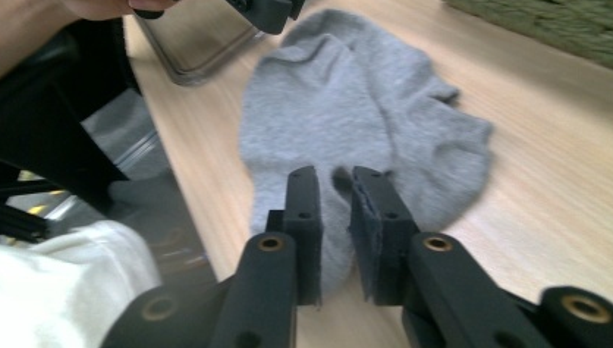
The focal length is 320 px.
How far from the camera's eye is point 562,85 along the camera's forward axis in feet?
0.47

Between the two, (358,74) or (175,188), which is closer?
(358,74)

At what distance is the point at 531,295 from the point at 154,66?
31.3 cm

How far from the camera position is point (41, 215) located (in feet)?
4.42

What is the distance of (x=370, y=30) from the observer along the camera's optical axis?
195mm

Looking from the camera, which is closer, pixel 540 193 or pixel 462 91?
pixel 540 193

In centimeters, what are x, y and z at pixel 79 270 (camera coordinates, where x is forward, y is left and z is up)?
(20.6, 14.8, -6.3)

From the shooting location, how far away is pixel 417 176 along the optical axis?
0.12 metres

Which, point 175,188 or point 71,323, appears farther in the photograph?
point 175,188

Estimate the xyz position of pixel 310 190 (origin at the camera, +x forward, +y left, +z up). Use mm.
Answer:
(87, -1, -4)

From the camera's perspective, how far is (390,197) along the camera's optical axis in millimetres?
83

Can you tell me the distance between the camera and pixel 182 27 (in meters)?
0.31

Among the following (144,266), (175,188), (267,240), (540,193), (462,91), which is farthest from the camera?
(175,188)

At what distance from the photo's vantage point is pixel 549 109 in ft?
0.46

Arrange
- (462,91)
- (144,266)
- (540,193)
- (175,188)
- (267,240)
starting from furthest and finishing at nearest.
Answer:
(175,188)
(144,266)
(462,91)
(540,193)
(267,240)

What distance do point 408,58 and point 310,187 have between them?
4.72 inches

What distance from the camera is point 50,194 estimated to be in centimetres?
139.7

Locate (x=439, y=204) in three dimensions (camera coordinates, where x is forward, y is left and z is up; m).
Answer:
(0.117, -0.049, -0.011)

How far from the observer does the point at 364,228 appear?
83 millimetres

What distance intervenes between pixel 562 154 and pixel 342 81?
10.6 cm

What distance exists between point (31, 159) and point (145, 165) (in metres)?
0.91

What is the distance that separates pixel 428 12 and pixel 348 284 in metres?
0.17

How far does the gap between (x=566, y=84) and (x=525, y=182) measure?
0.179 ft
